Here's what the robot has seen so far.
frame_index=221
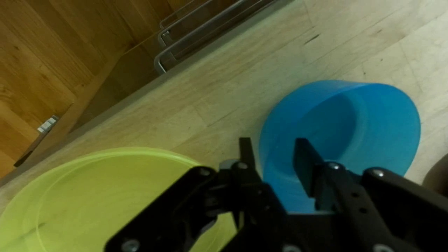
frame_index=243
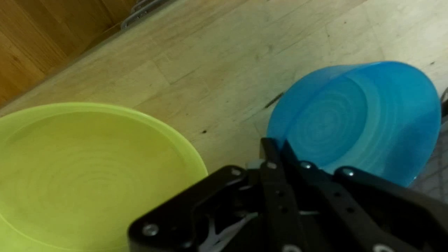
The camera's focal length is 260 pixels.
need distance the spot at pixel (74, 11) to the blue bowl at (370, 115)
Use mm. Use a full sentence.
The segment joining the spot at pixel (74, 11) and the blue bowl at (370, 115) has a length of 1033 millimeters.
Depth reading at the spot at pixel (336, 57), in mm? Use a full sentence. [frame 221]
The camera's distance to the spot at pixel (336, 57) comes out to 193 millimeters.
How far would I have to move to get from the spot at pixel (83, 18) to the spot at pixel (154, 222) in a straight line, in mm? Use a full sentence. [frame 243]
The distance separating the spot at pixel (83, 18) and the spot at pixel (154, 222) is roughly 1049 millimeters.
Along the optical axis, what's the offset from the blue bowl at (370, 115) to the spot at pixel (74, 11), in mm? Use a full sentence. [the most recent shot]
Relative to the camera, the spot at pixel (74, 11) is deeper than the blue bowl at (370, 115) by 706 millimeters.
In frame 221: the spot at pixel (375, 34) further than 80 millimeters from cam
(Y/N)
Y.
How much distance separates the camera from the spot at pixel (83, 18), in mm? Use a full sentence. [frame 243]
From the lens, the spot at pixel (83, 18) is about 917 millimeters away.
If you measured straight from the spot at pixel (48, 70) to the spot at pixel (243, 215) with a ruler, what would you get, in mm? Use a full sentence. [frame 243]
The actual distance between the spot at pixel (48, 70) and the spot at pixel (243, 215) is close to 1113 millimeters.
